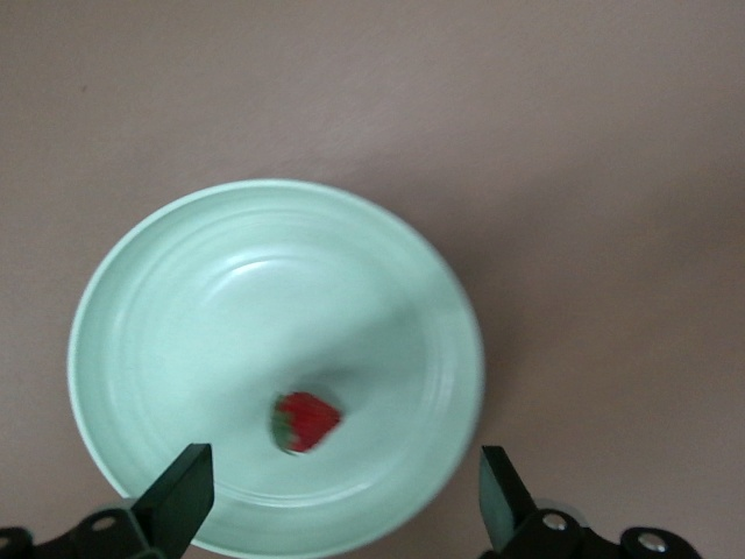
<question>With the least rotation, the arm should get the plate at <257, 290> off the edge of the image. Should the camera yaw left or right?</question>
<answer>right</answer>
<question>Which side of the image centre is crowded by the plate at <257, 290>, right or left?</question>
<answer>left</answer>
